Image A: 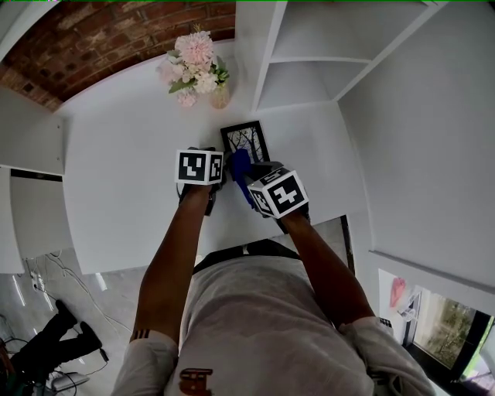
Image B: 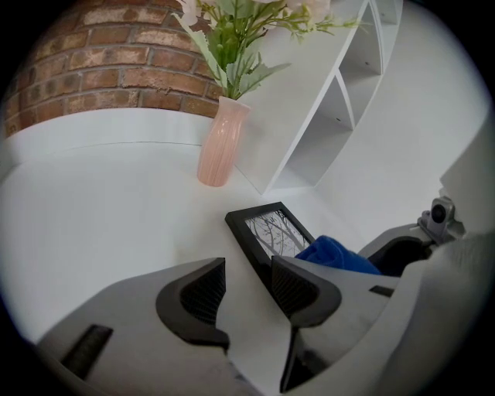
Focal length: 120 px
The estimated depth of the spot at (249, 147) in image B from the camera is 9 inches.
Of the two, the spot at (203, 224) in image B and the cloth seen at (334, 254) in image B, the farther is the spot at (203, 224) in image B.
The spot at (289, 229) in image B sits 6 inches from the camera.
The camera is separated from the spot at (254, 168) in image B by 9 inches.
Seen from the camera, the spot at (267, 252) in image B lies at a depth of 5 inches.
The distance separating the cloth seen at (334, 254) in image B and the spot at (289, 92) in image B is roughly 9 inches.
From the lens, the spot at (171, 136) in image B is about 10 inches away.
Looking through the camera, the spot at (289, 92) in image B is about 6 inches away.
